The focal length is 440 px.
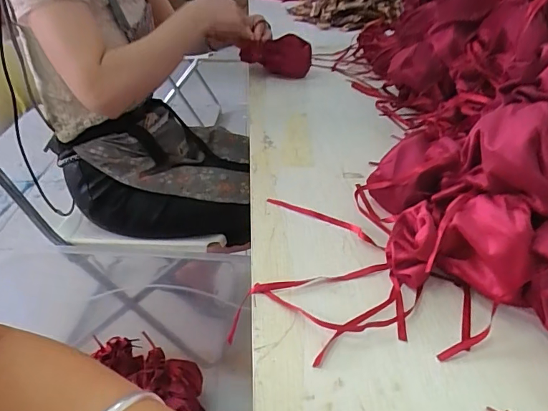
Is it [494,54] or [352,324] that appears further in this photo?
[494,54]

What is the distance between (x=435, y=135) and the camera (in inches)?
17.55

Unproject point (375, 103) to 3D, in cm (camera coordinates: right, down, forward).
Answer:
(17.6, -17.8, 76.1)

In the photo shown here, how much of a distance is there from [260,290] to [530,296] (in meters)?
0.219

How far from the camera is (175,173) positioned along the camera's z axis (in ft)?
3.025

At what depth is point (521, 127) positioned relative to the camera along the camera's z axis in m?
0.337

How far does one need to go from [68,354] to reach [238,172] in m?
0.731

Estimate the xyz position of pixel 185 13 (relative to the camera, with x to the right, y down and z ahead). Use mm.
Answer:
(-147, -318, 725)

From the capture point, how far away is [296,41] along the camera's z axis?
85.7 cm

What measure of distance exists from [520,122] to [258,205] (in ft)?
0.896

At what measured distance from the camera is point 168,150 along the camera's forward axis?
951mm

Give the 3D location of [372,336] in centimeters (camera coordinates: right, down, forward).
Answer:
(7.9, 10.6, 35.2)

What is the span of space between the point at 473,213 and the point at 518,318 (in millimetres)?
97

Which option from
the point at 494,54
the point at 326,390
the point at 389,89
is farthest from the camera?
the point at 389,89

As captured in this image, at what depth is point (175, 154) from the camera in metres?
0.944

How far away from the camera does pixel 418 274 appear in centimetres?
39.0

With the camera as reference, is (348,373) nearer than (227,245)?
Yes

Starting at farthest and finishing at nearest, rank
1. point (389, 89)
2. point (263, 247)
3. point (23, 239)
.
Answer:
point (23, 239) > point (389, 89) > point (263, 247)

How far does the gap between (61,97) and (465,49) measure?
69.5 centimetres

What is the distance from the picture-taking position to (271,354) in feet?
1.103

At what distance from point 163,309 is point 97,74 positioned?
577mm

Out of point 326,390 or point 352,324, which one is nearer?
point 326,390

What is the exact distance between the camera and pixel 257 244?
44.6 centimetres
